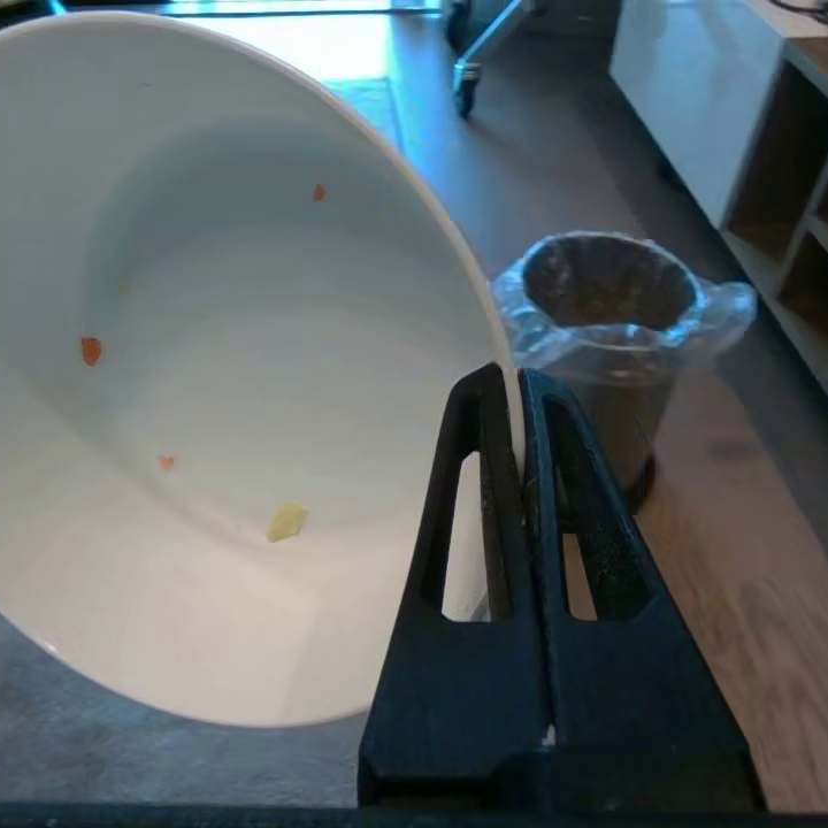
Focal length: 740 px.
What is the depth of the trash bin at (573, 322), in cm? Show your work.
True size ~ 21.2 cm
Edges: (500, 277), (673, 384)
Size in the image = sqrt((673 - 500)**2 + (384 - 277)**2) = 203 px
Depth = focal length * true size / size in the image = 740 * 21.2 / 203 = 77.3 cm
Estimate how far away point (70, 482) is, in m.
0.154
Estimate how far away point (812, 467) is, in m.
1.027
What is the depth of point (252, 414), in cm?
16.6
